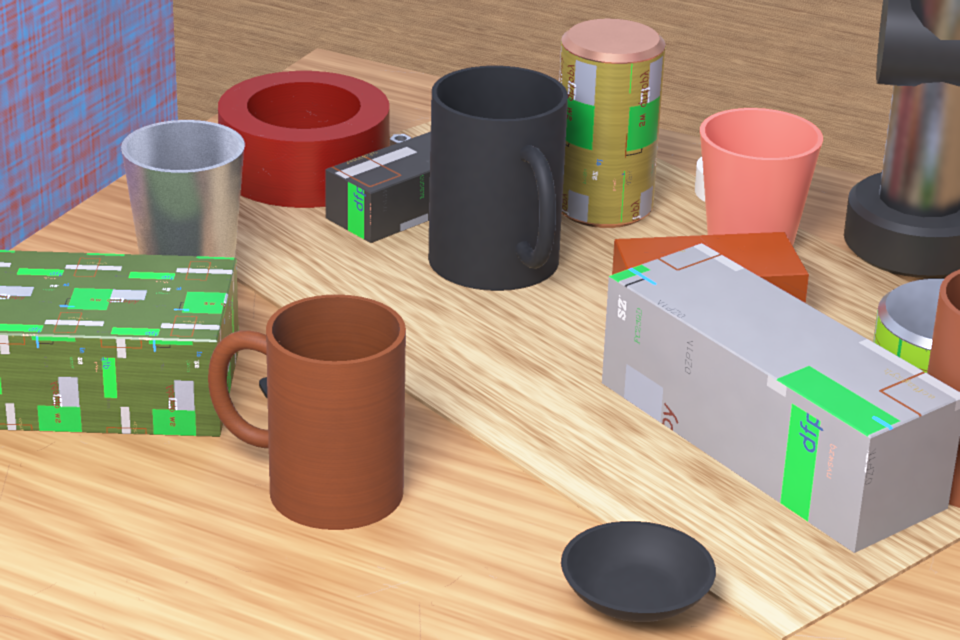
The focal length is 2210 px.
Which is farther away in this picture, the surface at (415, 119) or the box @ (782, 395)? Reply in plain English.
The surface at (415, 119) is the more distant one.
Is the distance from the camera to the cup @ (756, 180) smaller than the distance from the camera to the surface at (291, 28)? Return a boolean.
True
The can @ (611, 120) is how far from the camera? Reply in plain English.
Looks like 4.6 feet.
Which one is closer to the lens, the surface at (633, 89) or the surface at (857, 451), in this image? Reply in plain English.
Looks like the surface at (857, 451).
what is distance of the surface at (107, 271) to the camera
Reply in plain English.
Approximately 4.1 feet.
